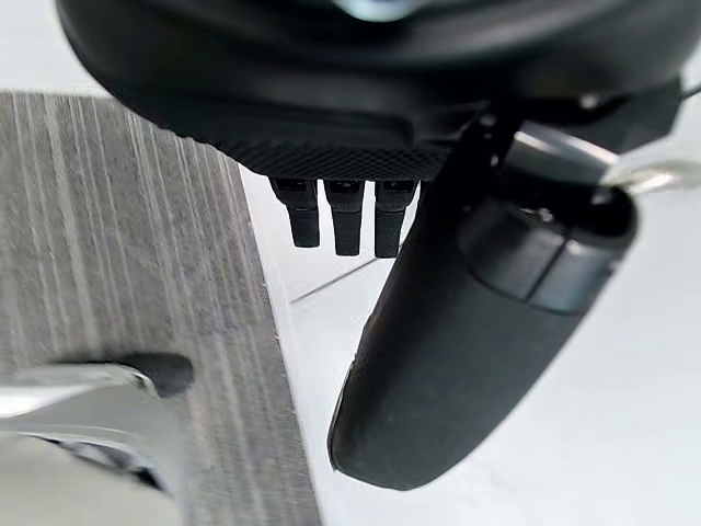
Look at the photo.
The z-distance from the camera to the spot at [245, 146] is 66 millimeters.
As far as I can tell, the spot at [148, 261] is 560 millimeters from the camera.
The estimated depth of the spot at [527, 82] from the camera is 44 millimeters.
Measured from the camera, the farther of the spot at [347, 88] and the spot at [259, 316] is the spot at [259, 316].
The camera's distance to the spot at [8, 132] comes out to 494 millimeters.
